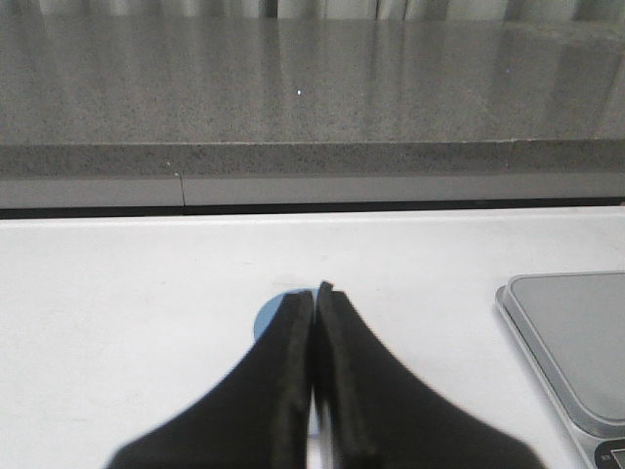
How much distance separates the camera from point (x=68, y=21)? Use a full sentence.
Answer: The z-distance from the camera to point (x=68, y=21) is 95.3 centimetres.
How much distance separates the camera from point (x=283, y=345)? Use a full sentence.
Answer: The z-distance from the camera to point (x=283, y=345) is 9.4 centimetres.
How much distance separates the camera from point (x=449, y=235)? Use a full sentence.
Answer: The z-distance from the camera to point (x=449, y=235) is 54.6 centimetres.
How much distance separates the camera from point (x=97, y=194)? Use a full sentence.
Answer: The z-distance from the camera to point (x=97, y=194) is 54.5 centimetres.
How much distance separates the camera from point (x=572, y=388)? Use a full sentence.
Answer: The z-distance from the camera to point (x=572, y=388) is 34.2 centimetres.
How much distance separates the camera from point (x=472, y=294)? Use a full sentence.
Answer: The z-distance from the camera to point (x=472, y=294) is 46.7 centimetres.
